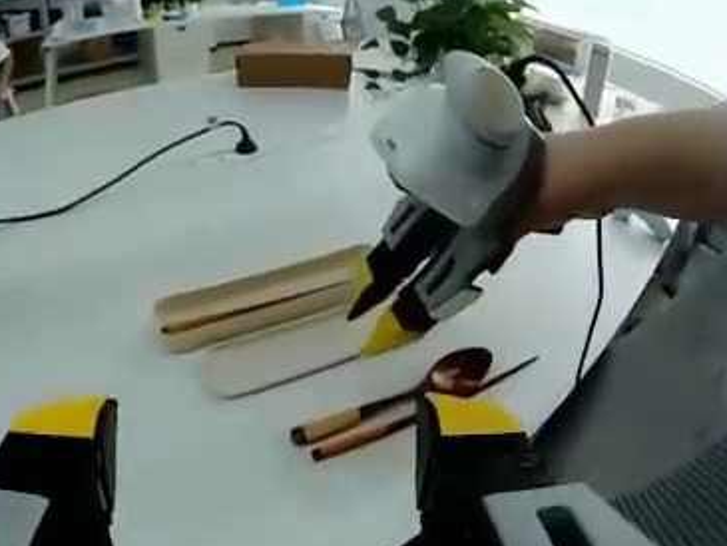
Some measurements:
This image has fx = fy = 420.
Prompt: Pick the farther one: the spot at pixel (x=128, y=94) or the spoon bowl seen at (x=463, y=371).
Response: the spot at pixel (x=128, y=94)

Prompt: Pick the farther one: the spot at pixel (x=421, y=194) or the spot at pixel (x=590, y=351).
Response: the spot at pixel (x=590, y=351)

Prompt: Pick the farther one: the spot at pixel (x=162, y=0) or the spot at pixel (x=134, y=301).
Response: the spot at pixel (x=162, y=0)

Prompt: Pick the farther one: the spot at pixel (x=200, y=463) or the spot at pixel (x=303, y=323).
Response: the spot at pixel (x=303, y=323)

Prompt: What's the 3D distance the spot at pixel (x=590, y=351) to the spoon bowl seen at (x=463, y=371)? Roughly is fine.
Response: around 0.15 m

